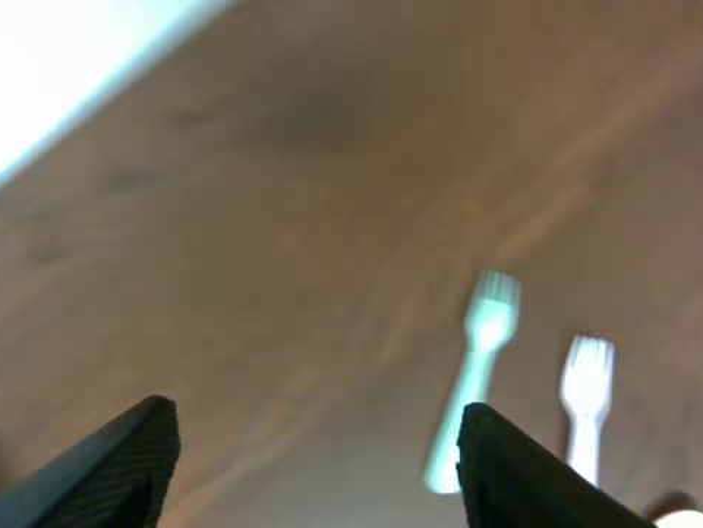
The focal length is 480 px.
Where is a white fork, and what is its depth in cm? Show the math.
Pixel: (585, 383)
Edge pixels: (566, 409), (607, 413)
Size in pixels = √((607 − 566)² + (413 − 409)²) = 41 px
Real size ≈ 2.7 cm
Depth = focal length × real size / size in pixels = 480 × 2.7 / 41 = 31.6 cm
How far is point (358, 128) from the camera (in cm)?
39.6
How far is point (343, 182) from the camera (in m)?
0.39
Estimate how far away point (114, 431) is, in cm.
7.3
